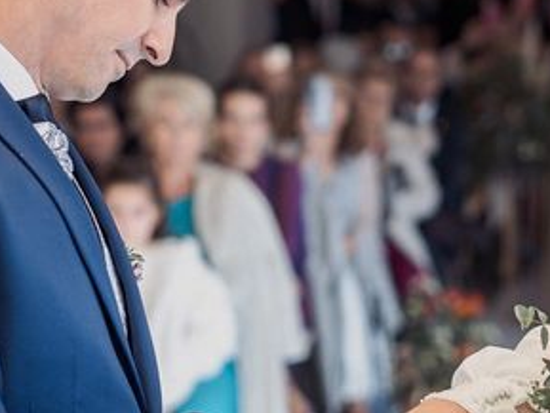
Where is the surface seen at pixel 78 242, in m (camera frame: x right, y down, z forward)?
(-0.19, 0.03, 1.69)

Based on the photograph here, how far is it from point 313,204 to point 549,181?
10.5 ft

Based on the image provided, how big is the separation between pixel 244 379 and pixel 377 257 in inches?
60.4

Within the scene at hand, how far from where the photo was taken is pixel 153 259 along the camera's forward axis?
4.81 meters

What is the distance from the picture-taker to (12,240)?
1.60 m

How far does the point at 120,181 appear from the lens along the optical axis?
4.79m

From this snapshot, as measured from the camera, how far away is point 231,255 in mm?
5282

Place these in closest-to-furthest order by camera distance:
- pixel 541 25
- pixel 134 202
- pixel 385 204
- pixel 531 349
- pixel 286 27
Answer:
pixel 531 349, pixel 134 202, pixel 385 204, pixel 286 27, pixel 541 25

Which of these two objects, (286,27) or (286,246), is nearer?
(286,246)

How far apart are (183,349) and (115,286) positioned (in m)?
2.90

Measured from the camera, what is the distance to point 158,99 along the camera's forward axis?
5460mm

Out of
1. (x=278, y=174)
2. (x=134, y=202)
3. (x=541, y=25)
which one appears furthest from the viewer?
(x=541, y=25)

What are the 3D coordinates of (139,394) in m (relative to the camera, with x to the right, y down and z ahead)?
(-0.13, 0.19, 1.75)

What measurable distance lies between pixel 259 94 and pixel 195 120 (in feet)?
2.22

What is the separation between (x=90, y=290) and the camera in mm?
1682

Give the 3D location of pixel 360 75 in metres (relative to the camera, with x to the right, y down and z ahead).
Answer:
(0.38, -0.58, 7.66)

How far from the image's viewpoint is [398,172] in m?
7.75

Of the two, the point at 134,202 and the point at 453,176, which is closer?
the point at 134,202

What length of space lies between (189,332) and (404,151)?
3311mm

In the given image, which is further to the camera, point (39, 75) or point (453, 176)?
point (453, 176)

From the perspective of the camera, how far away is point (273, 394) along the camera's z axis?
17.9 ft

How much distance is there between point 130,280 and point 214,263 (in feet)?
11.3

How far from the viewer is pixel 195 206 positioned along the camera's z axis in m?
5.30
